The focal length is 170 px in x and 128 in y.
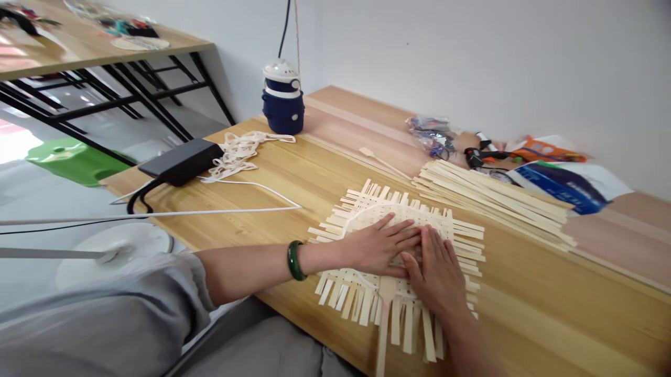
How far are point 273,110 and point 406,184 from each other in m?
0.392

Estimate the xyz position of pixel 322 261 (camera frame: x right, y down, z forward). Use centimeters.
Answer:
(-1.6, 13.1, 22.8)

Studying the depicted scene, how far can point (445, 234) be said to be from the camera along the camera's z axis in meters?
0.332

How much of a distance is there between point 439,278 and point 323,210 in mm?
230

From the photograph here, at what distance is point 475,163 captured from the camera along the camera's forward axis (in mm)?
455

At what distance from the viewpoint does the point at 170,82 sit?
1328mm

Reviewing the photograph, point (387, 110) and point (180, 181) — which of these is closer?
point (180, 181)

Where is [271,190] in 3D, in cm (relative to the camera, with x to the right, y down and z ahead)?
(-13.1, 0.2, 35.0)

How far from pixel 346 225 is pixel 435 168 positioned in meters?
0.292

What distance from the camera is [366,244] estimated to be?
0.890ft

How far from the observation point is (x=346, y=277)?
267 millimetres

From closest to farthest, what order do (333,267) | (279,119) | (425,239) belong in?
(333,267), (425,239), (279,119)

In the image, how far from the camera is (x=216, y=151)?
36.5 centimetres

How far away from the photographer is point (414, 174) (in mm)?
433

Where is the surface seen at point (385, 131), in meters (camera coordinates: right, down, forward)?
(0.169, -0.247, 0.535)

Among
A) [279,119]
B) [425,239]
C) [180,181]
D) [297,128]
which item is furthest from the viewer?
[297,128]

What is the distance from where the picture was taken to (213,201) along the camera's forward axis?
327 mm

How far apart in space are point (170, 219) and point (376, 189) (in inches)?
16.05

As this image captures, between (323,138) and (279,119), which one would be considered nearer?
(279,119)

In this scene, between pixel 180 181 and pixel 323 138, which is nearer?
pixel 180 181

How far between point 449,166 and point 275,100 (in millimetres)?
462

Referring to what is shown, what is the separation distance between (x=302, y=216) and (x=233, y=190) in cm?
16.4

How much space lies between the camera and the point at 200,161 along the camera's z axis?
1.139 ft
